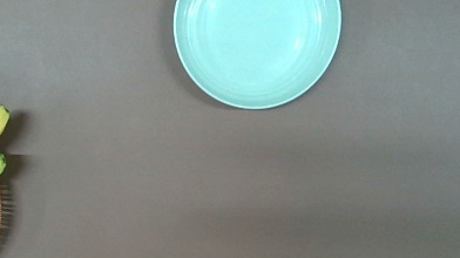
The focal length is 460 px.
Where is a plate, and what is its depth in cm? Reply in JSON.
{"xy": [257, 18], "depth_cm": 55.5}
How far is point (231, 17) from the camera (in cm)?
55.6
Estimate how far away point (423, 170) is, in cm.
59.3
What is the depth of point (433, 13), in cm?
55.6
